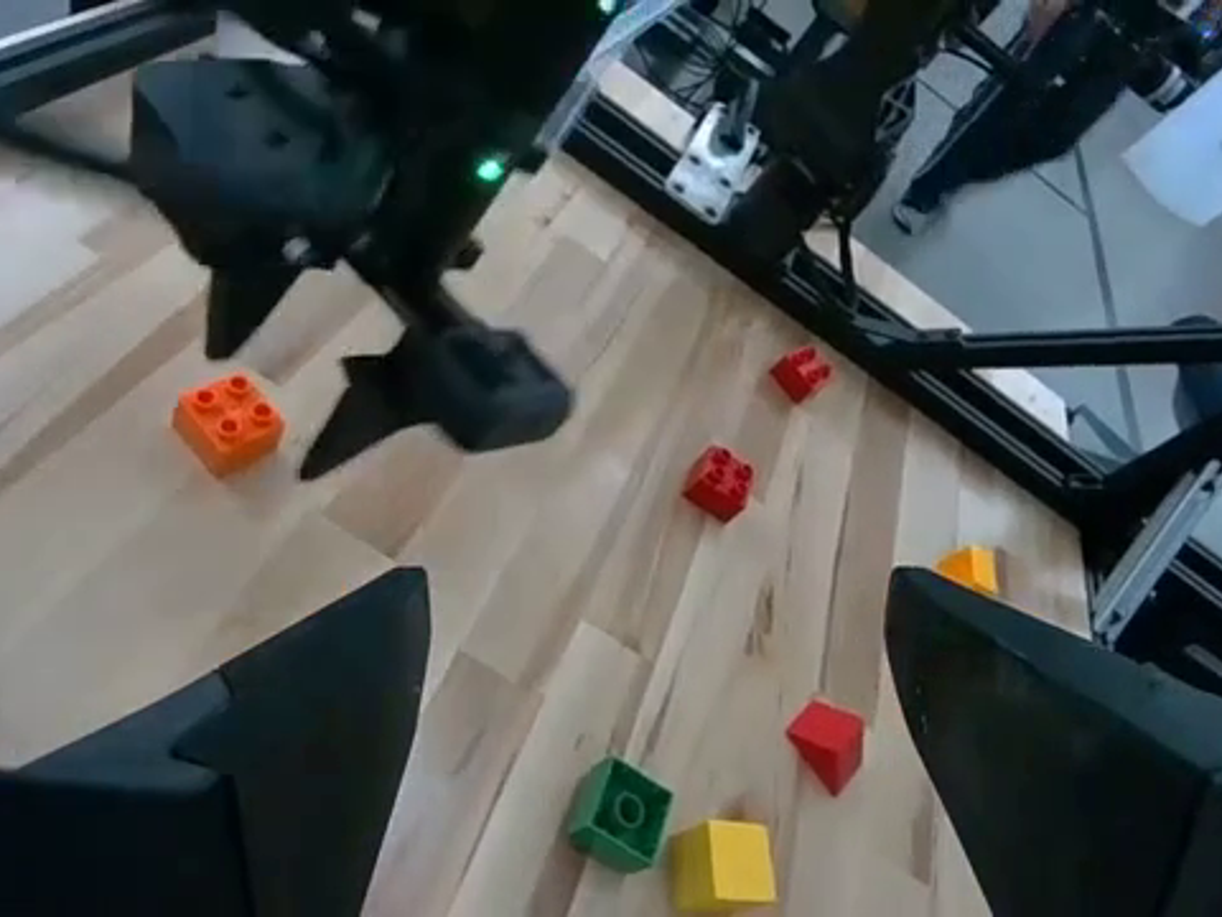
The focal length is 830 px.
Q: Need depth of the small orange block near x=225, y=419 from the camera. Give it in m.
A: roughly 0.345 m
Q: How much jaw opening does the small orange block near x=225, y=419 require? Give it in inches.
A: roughly 1.4 in
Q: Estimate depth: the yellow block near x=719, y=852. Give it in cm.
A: roughly 33.1 cm
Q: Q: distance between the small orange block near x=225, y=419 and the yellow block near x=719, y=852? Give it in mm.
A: roughly 270 mm
